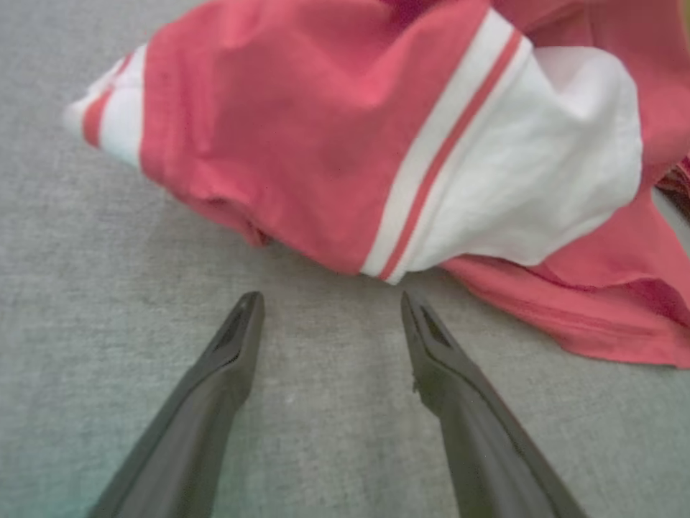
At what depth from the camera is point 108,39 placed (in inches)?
6.00

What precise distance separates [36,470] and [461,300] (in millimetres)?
142

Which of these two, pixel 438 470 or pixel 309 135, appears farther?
pixel 438 470

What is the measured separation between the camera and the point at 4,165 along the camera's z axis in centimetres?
9.9

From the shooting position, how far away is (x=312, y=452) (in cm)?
9.2

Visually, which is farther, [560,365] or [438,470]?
[560,365]

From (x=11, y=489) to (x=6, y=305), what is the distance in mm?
42

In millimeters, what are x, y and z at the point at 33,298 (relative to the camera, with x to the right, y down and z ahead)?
(-78, 10, 83)

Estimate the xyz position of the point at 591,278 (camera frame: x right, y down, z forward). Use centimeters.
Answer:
(11.5, 0.9, 16.6)

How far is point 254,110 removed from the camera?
81 millimetres

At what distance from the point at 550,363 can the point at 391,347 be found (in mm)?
79

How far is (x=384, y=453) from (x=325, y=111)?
0.094 m

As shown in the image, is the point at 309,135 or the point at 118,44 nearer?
the point at 309,135

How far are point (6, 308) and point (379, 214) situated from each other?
9.7cm

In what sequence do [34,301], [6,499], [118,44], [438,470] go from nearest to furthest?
[6,499] < [34,301] < [438,470] < [118,44]

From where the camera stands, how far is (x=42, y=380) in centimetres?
7.5

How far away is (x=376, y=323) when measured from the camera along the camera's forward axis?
12.4 cm

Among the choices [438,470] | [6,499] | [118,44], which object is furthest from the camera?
[118,44]

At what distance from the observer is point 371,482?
0.309 feet

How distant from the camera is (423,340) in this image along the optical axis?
87 mm

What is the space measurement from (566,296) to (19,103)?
225mm

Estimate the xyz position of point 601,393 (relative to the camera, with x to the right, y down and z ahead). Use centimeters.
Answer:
(11.1, 5.9, 15.1)

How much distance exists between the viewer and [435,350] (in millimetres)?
84
